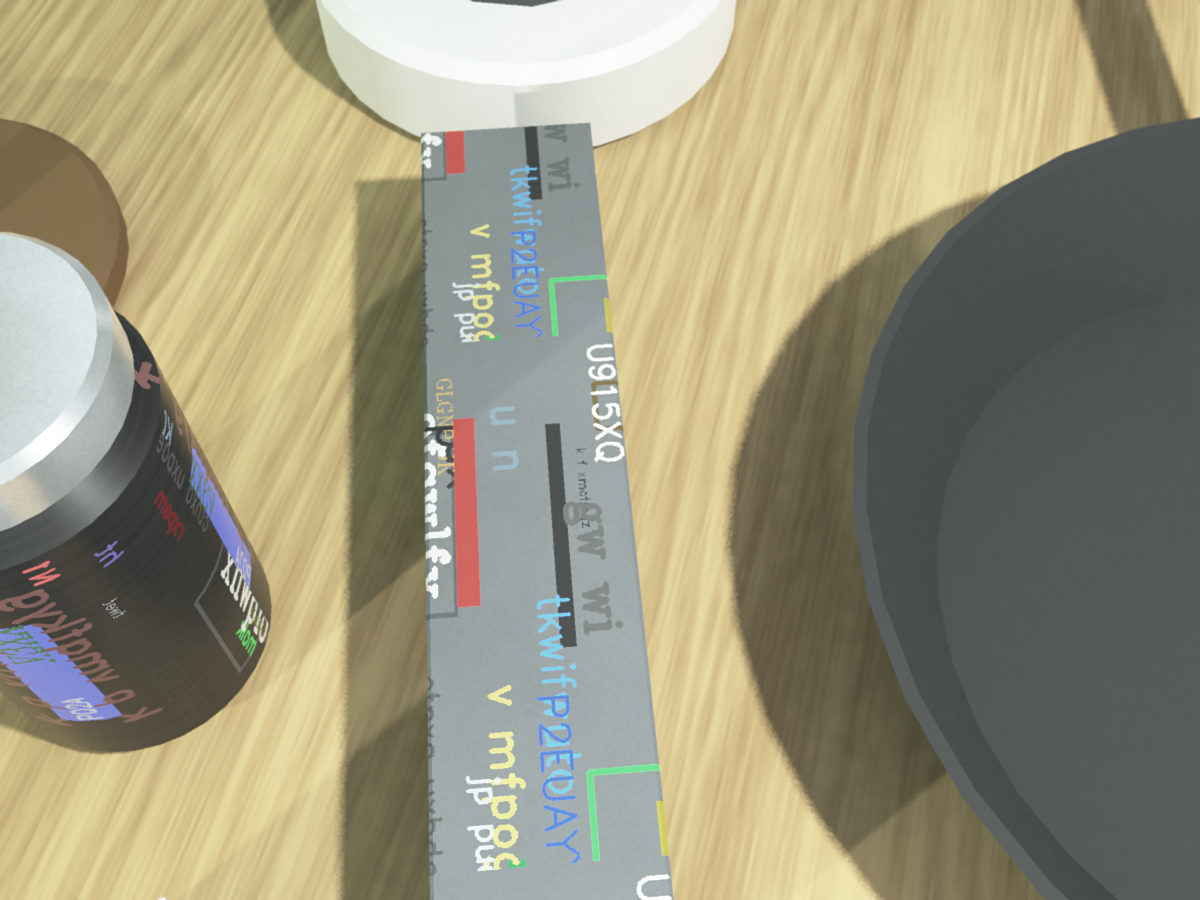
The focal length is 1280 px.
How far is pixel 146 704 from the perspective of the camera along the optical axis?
265 millimetres

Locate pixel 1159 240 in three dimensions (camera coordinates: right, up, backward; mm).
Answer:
(148, 55, -339)

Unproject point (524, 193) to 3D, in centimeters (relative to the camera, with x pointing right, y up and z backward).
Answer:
(-1.9, 6.4, -32.2)

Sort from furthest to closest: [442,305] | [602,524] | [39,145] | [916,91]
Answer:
[916,91] > [39,145] > [442,305] > [602,524]

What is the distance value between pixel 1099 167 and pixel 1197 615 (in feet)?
0.372

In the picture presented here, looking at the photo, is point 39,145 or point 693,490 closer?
point 693,490

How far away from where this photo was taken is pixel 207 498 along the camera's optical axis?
0.252 m

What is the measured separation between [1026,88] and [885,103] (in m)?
0.045

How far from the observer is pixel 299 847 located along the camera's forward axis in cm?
27.7

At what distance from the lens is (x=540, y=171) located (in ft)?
1.069

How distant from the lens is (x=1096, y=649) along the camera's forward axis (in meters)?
0.296

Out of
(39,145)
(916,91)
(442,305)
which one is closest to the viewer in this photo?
(442,305)

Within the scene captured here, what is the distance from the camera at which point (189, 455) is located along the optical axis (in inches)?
9.49

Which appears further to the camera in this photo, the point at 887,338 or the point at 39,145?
the point at 39,145

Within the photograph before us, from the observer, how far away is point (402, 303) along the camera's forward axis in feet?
1.163

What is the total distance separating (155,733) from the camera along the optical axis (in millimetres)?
278

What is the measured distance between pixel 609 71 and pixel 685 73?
0.031m

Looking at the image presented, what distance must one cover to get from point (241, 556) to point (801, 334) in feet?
0.525

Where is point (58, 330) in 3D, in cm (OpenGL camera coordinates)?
(-8.8, 1.9, -20.9)

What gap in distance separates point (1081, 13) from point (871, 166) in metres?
0.101

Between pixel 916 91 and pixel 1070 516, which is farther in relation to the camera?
pixel 916 91

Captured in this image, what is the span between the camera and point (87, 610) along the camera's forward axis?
9.01 inches

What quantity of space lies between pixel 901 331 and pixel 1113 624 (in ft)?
0.278
